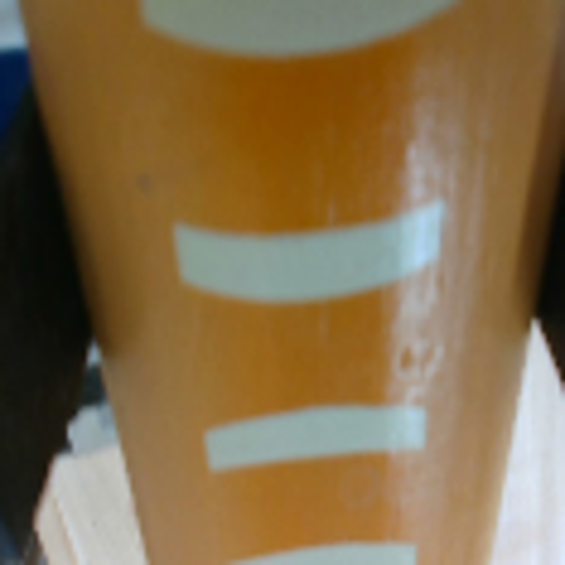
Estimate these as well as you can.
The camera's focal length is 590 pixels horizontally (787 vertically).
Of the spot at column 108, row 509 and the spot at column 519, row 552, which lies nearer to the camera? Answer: the spot at column 108, row 509
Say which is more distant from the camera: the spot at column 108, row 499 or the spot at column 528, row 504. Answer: the spot at column 528, row 504
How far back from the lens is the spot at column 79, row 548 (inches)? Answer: 12 inches
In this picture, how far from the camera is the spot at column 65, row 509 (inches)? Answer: 11 inches
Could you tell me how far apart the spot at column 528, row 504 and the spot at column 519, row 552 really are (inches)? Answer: 1 inch
